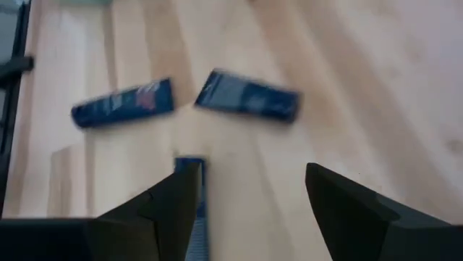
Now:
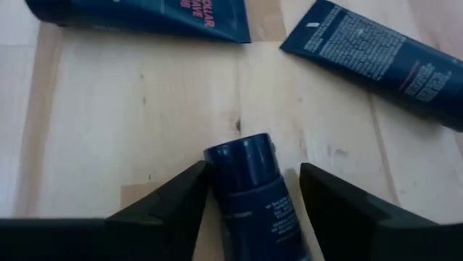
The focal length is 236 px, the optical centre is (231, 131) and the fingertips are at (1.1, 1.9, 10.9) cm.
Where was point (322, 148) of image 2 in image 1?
[220, 155]
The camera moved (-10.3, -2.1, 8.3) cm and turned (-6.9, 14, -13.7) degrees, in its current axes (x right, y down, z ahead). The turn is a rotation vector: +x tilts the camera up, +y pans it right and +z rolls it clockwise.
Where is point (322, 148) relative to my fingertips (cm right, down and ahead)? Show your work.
Match in image 1: (220, 155)
Lens distortion: small
Corrected for the turn = (220, 155) rotated by (6.9, -14, 13.7) degrees = (159, 117)
Shift in x = 159 − 322 = -163 px
Pixels from centre = 159 − 231 = -72 px
Depth = (focal length × move right − pixels from centre × move ahead) ÷ shift = (236 × (-10.3) − (-72) × 8.3) ÷ (-163) = (-2430.8 − (-597.6)) ÷ (-163) = -1833.2 ÷ (-163) = 11.2 cm
Right of the camera = (x − centre x) × depth ÷ focal length = (322 − 231) × 11.2 ÷ 236 = 4.3 cm
Down from the camera = (y − centre y) × depth ÷ focal length = (148 − 131) × 11.2 ÷ 236 = 0.8 cm
From the fingertips = (right, down, depth) − fingertips = (4.3, 0.8, 11.2) − (1.1, 1.9, 10.9) = (3.2, -1.1, 0.3) cm
Between the fingers? maybe
